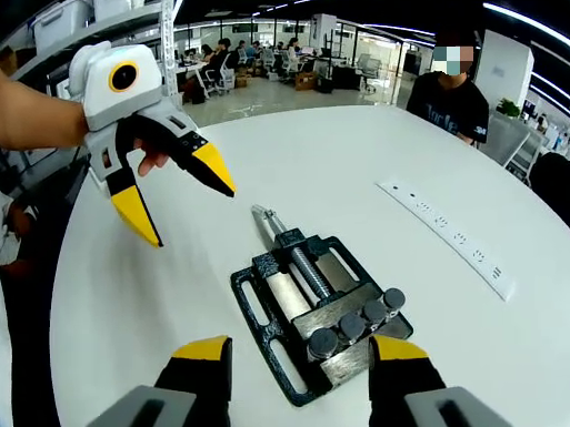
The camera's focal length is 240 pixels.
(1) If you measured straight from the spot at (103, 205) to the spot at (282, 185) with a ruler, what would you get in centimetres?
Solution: 34.7 cm
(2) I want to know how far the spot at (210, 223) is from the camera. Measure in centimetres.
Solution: 31.5 cm
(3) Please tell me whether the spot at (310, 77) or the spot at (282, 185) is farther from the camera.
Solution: the spot at (310, 77)
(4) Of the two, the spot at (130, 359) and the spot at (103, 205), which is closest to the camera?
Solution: the spot at (130, 359)
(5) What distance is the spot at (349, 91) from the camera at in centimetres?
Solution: 417.8 cm
